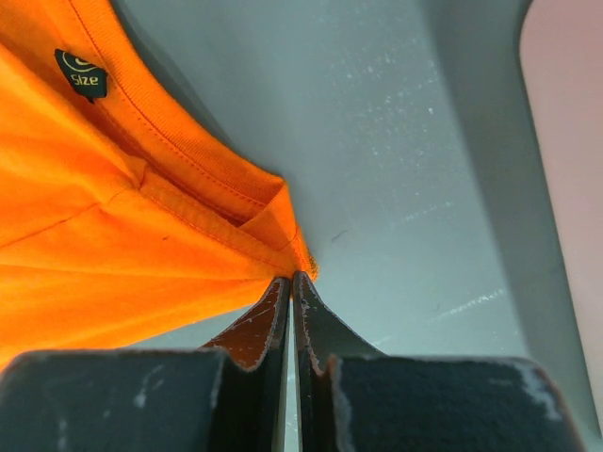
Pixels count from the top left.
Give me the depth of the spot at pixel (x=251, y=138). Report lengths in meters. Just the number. 0.141
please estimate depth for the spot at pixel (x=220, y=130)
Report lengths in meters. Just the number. 0.139
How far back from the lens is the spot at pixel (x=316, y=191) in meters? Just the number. 0.151
